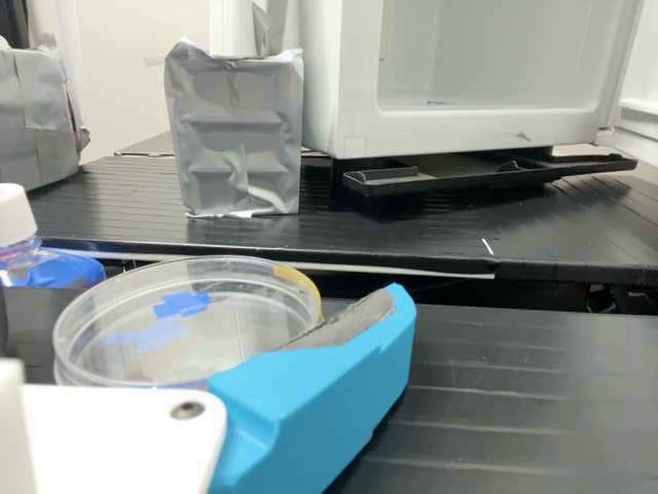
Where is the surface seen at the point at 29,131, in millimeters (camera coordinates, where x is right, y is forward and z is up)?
(-259, 387, 99)

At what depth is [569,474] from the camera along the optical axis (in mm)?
123

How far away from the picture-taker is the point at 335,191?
0.412 meters

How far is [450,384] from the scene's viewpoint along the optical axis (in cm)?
15.6

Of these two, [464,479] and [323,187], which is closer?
[464,479]

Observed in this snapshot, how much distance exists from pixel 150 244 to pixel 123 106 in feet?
2.483

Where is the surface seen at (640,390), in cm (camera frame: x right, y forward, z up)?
(10.5, 15.5, -4.9)

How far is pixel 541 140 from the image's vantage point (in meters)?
0.443

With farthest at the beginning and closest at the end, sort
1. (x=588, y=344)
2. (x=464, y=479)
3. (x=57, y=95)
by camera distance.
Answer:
(x=57, y=95) → (x=588, y=344) → (x=464, y=479)

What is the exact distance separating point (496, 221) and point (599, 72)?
0.236 metres

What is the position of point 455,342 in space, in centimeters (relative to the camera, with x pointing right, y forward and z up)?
(4.9, 17.9, -3.8)

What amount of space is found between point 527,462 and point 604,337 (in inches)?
3.31

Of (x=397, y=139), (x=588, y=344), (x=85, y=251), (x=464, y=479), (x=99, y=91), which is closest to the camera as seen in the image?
(x=464, y=479)

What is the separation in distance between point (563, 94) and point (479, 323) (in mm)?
397

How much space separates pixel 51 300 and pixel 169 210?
0.159 m

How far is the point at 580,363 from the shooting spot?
6.63 inches

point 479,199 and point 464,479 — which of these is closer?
point 464,479

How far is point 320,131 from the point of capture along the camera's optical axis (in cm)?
36.0

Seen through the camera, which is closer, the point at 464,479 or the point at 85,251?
the point at 464,479

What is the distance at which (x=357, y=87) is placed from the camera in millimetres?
333

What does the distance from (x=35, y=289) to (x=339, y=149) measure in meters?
0.218

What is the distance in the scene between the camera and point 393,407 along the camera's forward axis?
0.145m

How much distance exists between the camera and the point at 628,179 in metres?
0.475
